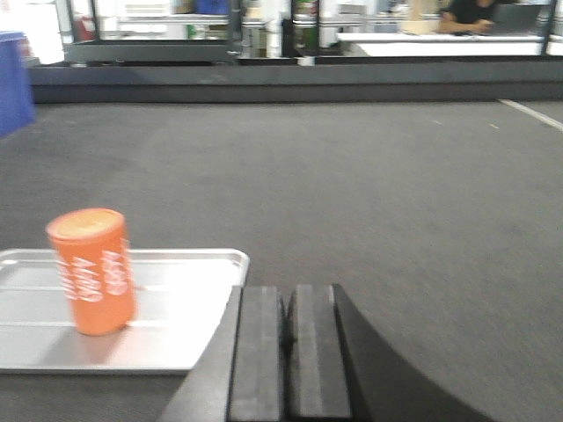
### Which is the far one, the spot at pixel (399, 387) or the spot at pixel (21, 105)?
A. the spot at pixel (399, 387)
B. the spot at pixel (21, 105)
B

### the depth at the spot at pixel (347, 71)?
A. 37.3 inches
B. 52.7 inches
A

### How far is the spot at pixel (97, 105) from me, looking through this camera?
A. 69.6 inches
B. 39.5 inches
B

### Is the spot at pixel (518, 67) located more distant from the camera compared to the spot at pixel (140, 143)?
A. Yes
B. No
A

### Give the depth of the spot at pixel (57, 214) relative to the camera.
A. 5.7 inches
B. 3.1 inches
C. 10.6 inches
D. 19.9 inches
D

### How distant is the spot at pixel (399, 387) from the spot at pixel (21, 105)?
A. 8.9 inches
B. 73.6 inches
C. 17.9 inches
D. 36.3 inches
D

